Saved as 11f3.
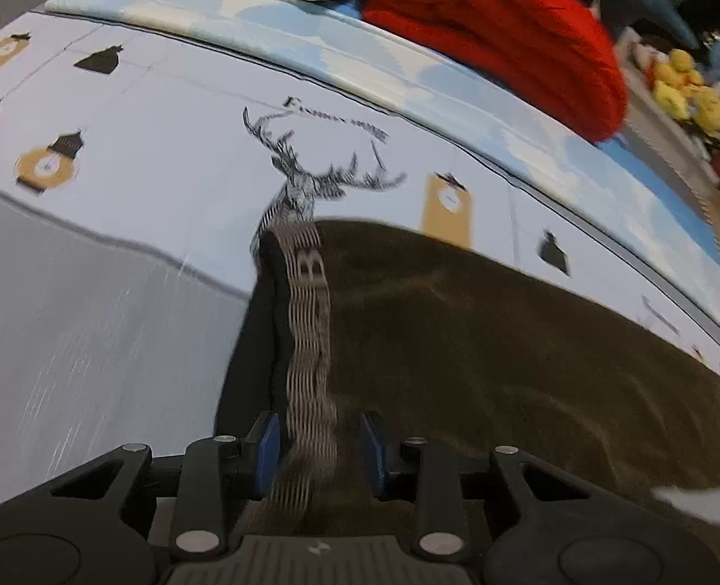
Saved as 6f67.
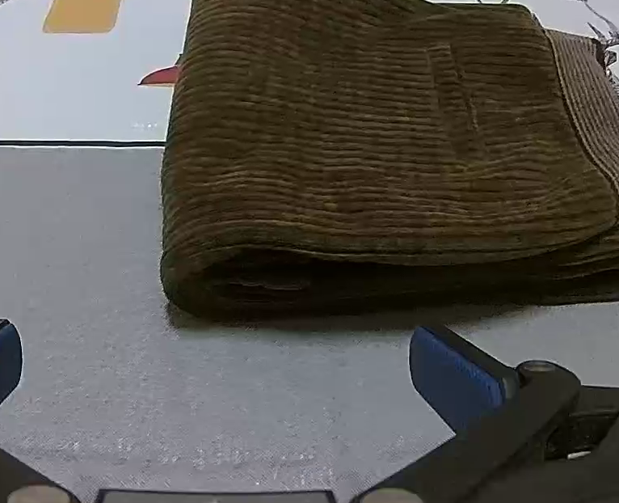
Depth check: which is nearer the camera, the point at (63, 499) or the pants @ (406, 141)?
the point at (63, 499)
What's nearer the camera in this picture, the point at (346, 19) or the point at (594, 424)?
the point at (594, 424)
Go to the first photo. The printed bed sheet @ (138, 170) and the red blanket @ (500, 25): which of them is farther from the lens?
the red blanket
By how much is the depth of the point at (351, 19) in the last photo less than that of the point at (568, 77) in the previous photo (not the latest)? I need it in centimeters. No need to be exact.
27 centimeters
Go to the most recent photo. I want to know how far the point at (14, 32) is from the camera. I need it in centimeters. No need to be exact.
41 centimeters
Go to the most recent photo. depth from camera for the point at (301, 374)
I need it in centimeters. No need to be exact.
29 centimeters
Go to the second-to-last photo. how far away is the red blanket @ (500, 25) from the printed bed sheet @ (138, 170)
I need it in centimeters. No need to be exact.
64 centimeters
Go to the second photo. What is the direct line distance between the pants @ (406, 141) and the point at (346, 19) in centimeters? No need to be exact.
10 centimeters
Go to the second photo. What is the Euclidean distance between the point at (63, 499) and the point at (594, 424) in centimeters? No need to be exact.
8 centimeters
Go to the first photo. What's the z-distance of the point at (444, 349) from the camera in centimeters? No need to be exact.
33 centimeters
